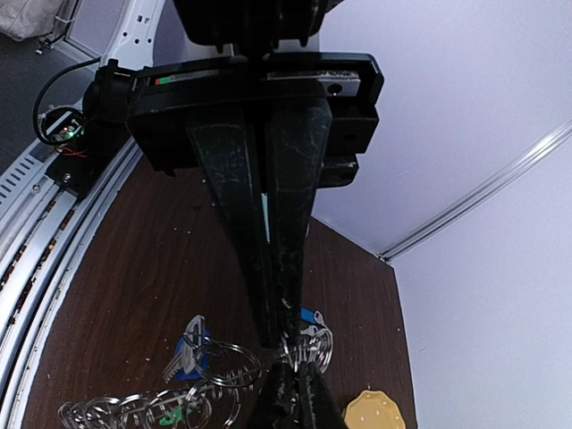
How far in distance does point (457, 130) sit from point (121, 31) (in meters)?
0.658

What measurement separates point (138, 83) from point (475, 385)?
718mm

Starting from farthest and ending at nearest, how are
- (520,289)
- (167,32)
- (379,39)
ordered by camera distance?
1. (520,289)
2. (379,39)
3. (167,32)

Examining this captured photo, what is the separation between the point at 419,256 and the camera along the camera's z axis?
2.599 ft

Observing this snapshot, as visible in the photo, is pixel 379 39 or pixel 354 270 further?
pixel 354 270

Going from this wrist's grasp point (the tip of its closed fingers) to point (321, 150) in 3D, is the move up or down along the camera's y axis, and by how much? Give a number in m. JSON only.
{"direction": "up", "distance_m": 0.074}

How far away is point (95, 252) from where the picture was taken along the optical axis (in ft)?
1.058

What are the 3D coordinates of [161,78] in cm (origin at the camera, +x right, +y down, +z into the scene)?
(-4.8, -5.0, 9.9)

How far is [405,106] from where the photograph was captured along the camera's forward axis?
56.9 centimetres

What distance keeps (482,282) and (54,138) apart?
2.888 ft

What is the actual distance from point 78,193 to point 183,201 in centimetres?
17.3

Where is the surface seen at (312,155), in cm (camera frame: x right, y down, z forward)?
(0.7, -1.7, 9.2)

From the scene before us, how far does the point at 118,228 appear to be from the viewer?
0.363 metres

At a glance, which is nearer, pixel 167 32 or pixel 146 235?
pixel 146 235

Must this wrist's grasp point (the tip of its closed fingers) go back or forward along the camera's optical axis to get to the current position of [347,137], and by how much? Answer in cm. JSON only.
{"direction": "forward", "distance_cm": 3.9}

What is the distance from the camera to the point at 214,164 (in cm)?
8.9

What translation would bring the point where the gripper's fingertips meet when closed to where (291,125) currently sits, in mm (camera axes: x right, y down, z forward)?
(-1, -82, 1)

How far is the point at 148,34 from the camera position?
0.303 meters

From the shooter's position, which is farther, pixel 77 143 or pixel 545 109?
pixel 545 109

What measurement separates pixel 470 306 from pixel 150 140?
721 mm

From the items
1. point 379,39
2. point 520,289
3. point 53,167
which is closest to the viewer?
point 53,167

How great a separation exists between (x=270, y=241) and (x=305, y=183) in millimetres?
20

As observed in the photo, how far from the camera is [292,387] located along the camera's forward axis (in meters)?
0.076

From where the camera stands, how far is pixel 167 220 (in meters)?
0.426

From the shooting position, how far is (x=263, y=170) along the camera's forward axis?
103 mm

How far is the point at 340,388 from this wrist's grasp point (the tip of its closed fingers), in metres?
0.449

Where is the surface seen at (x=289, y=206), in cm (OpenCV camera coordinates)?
(0.0, -0.2, 9.0)
